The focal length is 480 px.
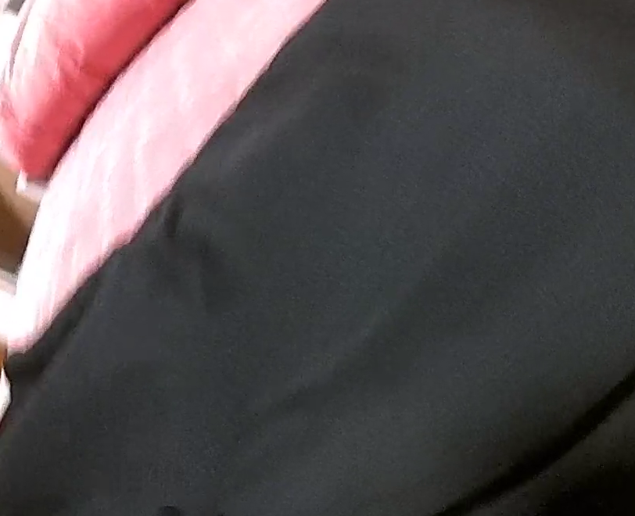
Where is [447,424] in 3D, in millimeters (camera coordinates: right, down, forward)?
(27, 31, 89)

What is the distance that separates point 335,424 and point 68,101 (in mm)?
703

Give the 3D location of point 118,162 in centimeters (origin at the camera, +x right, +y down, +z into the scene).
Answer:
(-16.6, -9.1, 39.1)

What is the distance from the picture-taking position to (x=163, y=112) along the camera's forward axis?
0.362 meters

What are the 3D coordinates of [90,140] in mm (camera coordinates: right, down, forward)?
(-275, -165, 557)

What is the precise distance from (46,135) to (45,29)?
181 mm

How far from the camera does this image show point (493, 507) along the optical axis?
0.083m

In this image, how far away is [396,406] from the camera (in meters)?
0.098

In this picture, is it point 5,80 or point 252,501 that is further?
point 5,80

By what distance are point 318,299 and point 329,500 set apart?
0.051m

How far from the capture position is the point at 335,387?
0.110 meters

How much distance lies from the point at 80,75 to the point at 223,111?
18.79 inches

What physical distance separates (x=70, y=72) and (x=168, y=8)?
0.544ft

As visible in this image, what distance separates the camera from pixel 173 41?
49.1 centimetres

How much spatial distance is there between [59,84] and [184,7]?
0.210 metres

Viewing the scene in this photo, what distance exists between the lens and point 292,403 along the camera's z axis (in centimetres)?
11.6

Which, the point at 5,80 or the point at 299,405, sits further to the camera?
the point at 5,80

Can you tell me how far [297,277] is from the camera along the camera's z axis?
130 mm

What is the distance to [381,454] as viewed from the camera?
94mm

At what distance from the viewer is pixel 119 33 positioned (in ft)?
1.905
